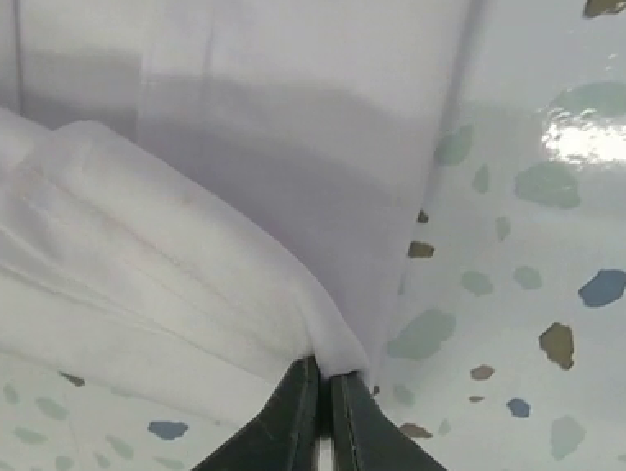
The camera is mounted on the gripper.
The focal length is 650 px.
[INFO] estimated depth of point column 136, row 376: 22.8 cm
[INFO] distance camera to point column 87, row 160: 18.1 cm
[INFO] camera-to-point column 190, row 68 distance: 20.2 cm
